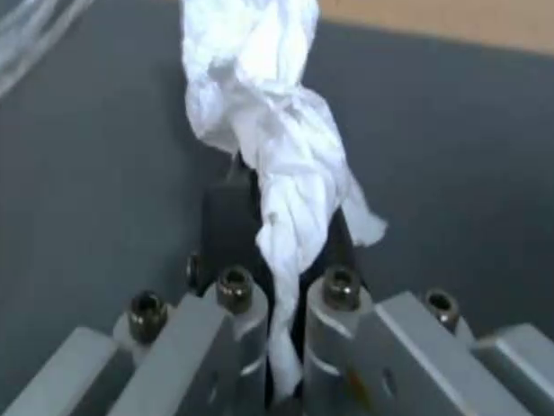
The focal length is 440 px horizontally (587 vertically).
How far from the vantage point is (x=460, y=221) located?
0.157 m

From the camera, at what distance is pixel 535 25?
224 mm

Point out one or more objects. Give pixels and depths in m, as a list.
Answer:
- tissue (267, 95): 0.123 m

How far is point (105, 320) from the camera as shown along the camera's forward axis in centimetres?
12.1

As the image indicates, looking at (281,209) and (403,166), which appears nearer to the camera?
(281,209)

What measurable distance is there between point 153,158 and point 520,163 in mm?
136

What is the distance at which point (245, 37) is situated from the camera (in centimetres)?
13.3

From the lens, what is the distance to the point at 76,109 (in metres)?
0.157

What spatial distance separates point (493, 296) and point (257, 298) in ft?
0.275

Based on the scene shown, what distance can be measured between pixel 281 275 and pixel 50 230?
3.06 inches

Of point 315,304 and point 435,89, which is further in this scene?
point 435,89

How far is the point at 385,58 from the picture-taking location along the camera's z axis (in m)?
0.196

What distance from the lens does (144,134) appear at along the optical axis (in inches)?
6.13

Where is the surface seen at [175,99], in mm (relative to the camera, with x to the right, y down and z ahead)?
(-40, -32, 166)

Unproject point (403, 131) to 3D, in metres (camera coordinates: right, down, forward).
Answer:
(0.048, -0.022, 0.175)

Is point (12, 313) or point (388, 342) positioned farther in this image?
point (12, 313)

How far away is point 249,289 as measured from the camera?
96mm

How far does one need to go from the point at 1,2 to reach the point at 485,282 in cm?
21.3
